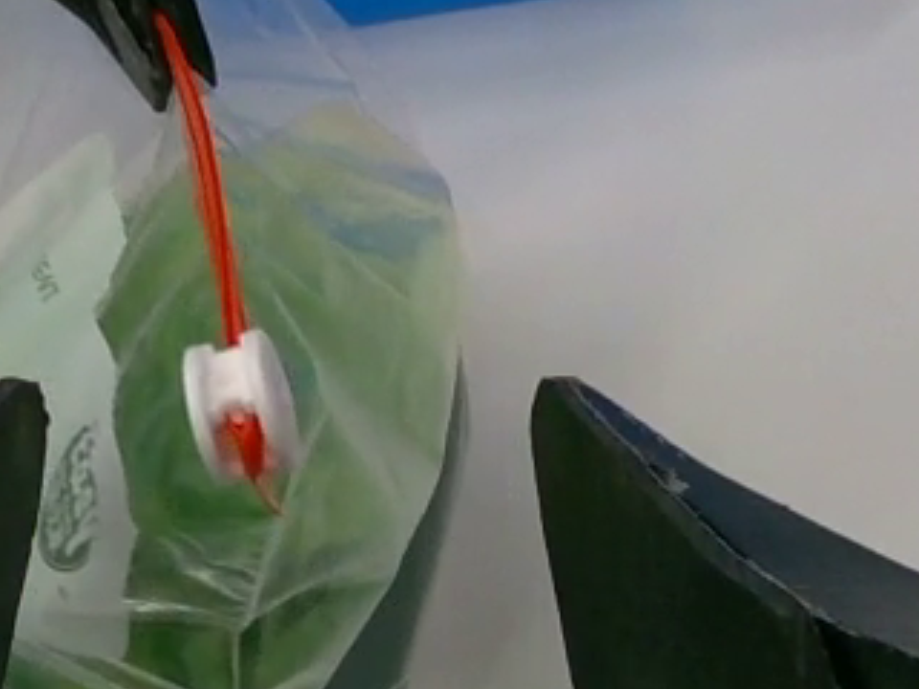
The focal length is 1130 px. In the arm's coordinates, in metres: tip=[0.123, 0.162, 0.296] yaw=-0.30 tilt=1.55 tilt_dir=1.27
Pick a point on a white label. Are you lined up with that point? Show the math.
White label: pixel (21, 325)
Spot straight below the gripper: (322, 594)
Gap right in the picture ≈ -0.058 m
Gap up in the picture ≈ 0.050 m
Picture right, in the arm's axes = (cos(yaw), sin(yaw)) = (cos(-0.30), sin(-0.30)) = (0.955, -0.296)
Picture up, in the arm's axes = (-sin(yaw), cos(yaw)) = (0.296, 0.955)
Move = gap right · picture right + gap up · picture up = -0.058 · (0.955, -0.296) + 0.050 · (0.296, 0.955) = (-0.041, 0.065) m
New position = tip + move = (0.123, 0.162) + (-0.041, 0.065) = (0.082, 0.227) m
Length of the move = √((-0.041)² + 0.065²) = 0.077 m
Lined up (within 0.02 m)? 0.077 ≥ 0.02, so no
